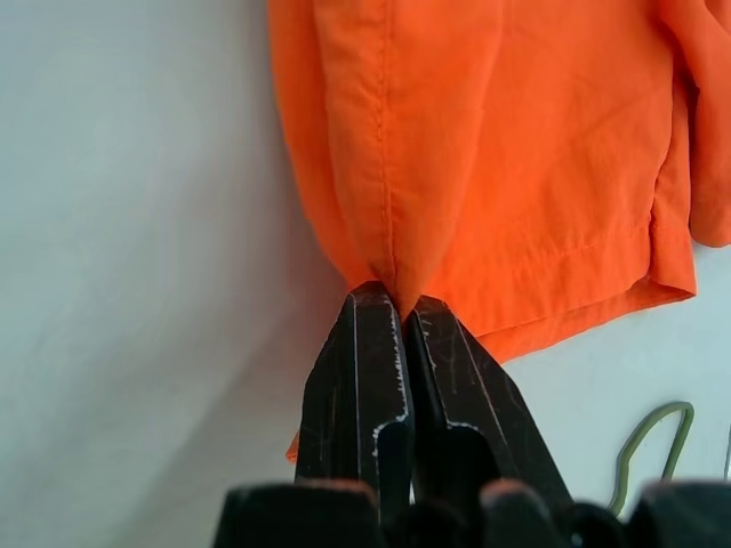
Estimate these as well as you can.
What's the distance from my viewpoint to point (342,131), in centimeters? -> 8.1 centimeters.
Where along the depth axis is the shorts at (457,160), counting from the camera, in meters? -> 0.089 meters.
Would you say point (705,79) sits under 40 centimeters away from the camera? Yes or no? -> Yes.
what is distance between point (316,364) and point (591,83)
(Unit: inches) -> 5.5 inches.
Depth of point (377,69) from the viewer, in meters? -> 0.081 meters.
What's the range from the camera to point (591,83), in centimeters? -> 15.1 centimeters.
